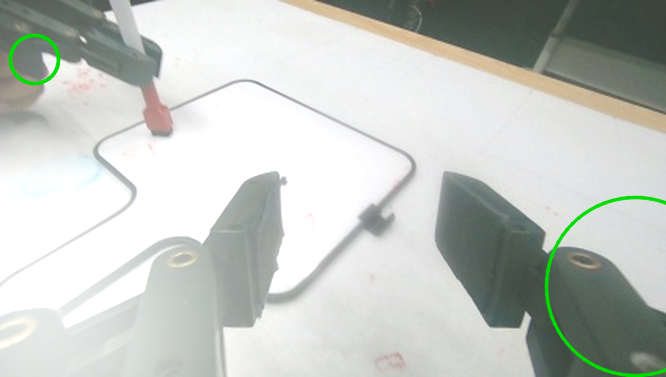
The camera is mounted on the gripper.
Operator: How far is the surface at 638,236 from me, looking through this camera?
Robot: 9.1 inches.
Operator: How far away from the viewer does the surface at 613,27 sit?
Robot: 49.3 inches.
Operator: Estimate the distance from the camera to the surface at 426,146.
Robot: 11.3 inches.
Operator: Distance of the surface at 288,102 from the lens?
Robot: 12.6 inches.
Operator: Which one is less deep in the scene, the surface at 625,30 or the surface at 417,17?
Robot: The surface at 625,30.
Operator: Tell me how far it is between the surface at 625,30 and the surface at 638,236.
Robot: 57.3 inches.
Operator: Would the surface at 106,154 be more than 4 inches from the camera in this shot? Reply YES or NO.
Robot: YES.
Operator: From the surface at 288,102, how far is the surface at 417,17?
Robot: 67.7 inches.
